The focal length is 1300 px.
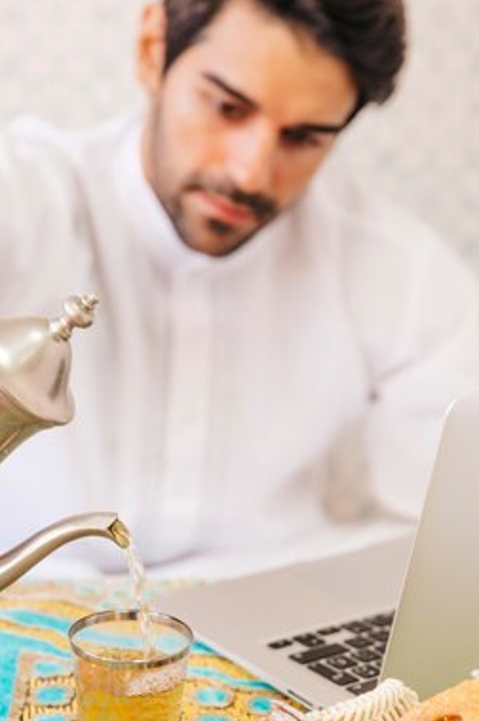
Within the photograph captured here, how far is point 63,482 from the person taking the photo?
177cm

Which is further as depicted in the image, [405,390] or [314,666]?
[405,390]

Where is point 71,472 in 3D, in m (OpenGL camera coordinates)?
(-0.23, -0.15, -1.77)

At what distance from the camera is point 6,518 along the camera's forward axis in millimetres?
1776

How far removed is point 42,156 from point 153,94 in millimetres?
176

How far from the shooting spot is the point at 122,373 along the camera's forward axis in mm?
1812

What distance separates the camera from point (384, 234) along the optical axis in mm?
1999

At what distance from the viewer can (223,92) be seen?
5.50 feet

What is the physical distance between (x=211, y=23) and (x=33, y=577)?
788 millimetres

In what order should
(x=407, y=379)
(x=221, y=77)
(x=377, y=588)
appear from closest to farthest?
1. (x=377, y=588)
2. (x=221, y=77)
3. (x=407, y=379)

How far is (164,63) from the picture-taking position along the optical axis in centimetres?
178

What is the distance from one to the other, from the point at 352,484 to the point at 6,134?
2.80ft

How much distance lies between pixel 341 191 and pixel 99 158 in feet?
1.29

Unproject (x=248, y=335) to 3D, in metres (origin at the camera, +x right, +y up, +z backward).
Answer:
(0.01, 0.04, -1.89)

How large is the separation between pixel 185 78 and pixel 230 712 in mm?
990

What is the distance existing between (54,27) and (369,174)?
0.57 meters

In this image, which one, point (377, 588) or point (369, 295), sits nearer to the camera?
point (377, 588)

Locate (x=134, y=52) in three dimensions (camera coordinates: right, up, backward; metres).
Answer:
(-0.17, 0.50, -2.17)

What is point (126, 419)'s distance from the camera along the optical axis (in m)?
1.82

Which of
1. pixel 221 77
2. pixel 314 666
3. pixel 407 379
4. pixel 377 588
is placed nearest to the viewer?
pixel 314 666

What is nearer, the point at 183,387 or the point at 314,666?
the point at 314,666

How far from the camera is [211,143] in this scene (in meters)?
1.71

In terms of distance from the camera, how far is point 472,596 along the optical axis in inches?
36.1
